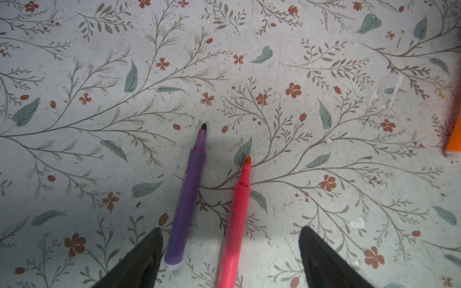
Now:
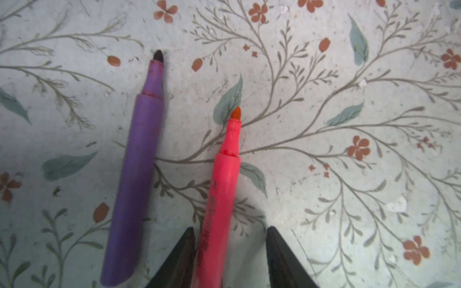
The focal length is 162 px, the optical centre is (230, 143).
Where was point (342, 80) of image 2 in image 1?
[315, 138]
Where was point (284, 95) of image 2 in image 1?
[278, 148]
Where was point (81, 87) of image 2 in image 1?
[157, 142]
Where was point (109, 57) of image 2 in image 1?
[174, 125]
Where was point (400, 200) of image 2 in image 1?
[360, 220]
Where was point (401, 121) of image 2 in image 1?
[356, 165]
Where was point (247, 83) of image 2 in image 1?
[255, 140]
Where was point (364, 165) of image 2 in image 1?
[332, 194]
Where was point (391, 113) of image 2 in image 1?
[349, 160]
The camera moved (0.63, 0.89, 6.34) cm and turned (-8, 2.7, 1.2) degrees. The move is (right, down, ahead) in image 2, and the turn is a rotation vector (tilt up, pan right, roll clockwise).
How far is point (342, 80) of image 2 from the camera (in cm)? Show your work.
Match in image 1: (315, 138)
Lens distortion: small
Without the rotation = (315, 138) rotated by (8, -2.7, -1.2) degrees = (306, 114)
Disparity in x = 306 − 342 = -36 px
Pixels from centre = 306 − 230 = 76 px
Depth = (focal length × move right − pixels from centre × move ahead) ÷ disparity = (162 × 0.63 − 76 × 6.34) ÷ (-36) = (102.06 − 481.84) ÷ (-36) = -379.78 ÷ (-36) = 10.5 cm
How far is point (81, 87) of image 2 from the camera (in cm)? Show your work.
Match in image 1: (157, 142)
Lens distortion: small
Without the rotation = (157, 142) rotated by (8, -2.7, -1.2) degrees = (147, 121)
Disparity in x = 147 − 81 = 66 px
Pixels from centre = 147 − 230 = -83 px
Depth = (focal length × move right − pixels from centre × move ahead) ÷ disparity = (162 × 0.63 − (-83) × 6.34) ÷ 66 = (102.06 − (-526.22)) ÷ 66 = 628.28 ÷ 66 = 9.5 cm
